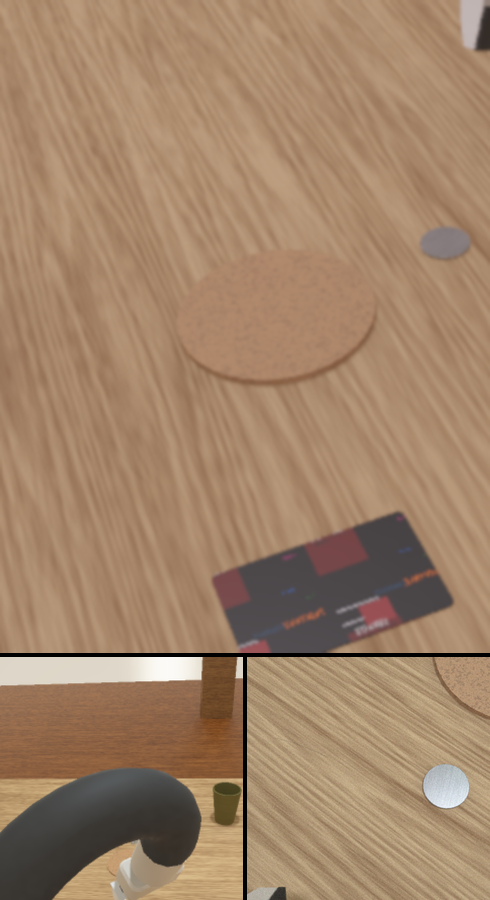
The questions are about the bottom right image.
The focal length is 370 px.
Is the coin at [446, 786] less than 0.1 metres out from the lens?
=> no
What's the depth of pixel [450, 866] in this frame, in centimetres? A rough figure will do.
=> approximately 19 centimetres
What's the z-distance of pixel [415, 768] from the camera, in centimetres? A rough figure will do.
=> approximately 21 centimetres
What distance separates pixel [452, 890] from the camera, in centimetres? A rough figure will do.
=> approximately 19 centimetres
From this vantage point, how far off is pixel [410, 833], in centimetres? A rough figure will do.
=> approximately 20 centimetres
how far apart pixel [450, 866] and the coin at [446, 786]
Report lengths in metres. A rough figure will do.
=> approximately 0.04 metres
